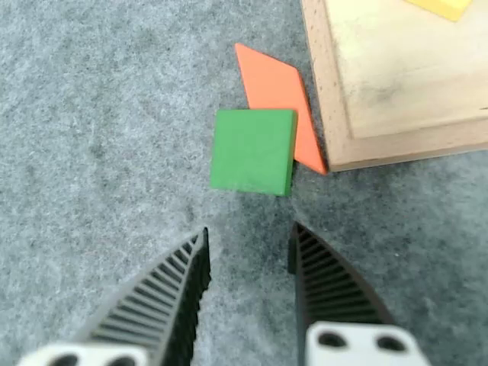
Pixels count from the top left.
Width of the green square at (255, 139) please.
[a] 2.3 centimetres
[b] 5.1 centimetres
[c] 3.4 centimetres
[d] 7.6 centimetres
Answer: c
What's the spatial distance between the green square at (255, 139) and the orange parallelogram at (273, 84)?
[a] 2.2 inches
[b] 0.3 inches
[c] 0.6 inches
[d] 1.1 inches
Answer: d
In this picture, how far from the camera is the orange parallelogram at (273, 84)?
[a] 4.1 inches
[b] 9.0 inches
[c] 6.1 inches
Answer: c
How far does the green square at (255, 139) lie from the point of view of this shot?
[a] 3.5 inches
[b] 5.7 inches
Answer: b
